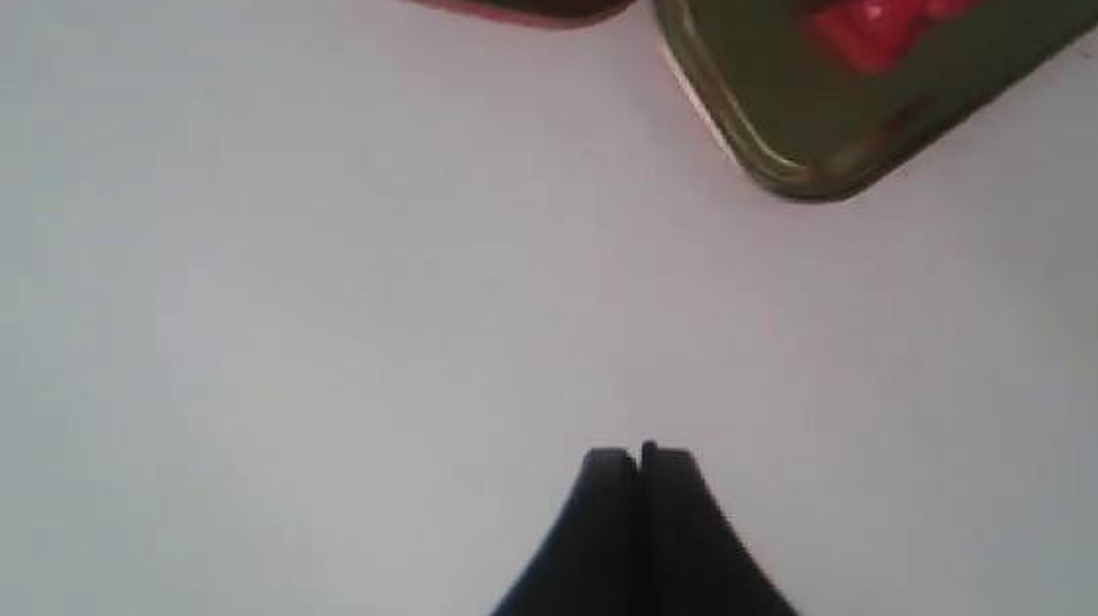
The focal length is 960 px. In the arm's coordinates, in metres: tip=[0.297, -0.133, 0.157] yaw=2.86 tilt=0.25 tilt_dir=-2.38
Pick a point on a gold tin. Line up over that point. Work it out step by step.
Gold tin: at (815, 130)
Going straight down, the gripper lands at: (562, 304)
Offset right in the image ≈ 0.067 m
Offset up in the image ≈ 0.046 m
Image right, in the arm's axes = (cos(yaw), sin(yaw)) = (cos(2.86), sin(2.86)) = (-0.961, 0.278)
Image up, in the arm's axes = (-sin(yaw), cos(yaw)) = (-0.278, -0.961)
Move = offset right × image right + offset up × image up = 0.067 × (-0.961, 0.278) + 0.046 × (-0.278, -0.961) = (-0.077, -0.026) m
Target = tip + move = (0.297, -0.133) + (-0.077, -0.026) = (0.220, -0.159) m
Length of the move = √((-0.077)² + (-0.026)²) = 0.081 m
Lined up to begin with (within 0.02 m)? 0.081 ≥ 0.02, so no
